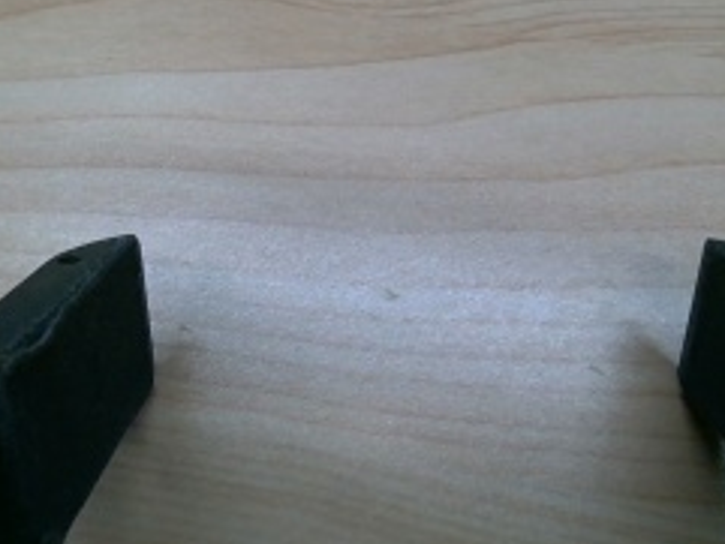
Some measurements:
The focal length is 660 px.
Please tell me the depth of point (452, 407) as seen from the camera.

0.099 m

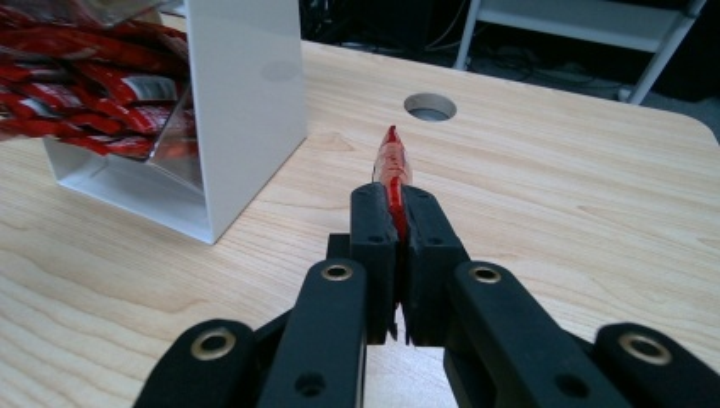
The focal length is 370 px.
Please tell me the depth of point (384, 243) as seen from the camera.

0.079 m

